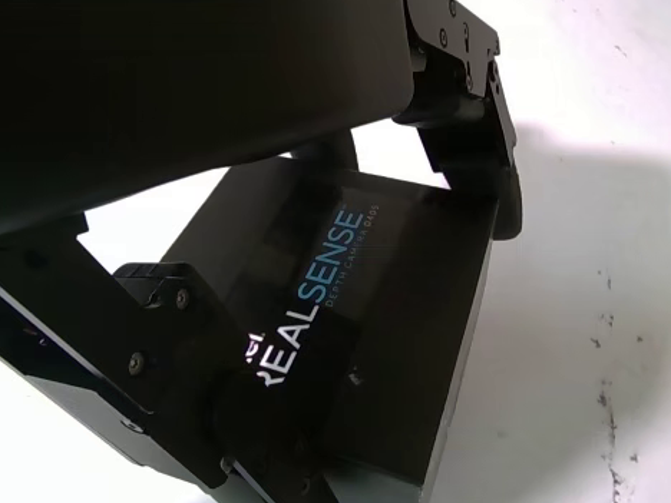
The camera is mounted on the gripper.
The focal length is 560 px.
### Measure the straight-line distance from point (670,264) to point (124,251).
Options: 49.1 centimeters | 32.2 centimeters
32.2 centimeters

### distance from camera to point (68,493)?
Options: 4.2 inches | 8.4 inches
8.4 inches

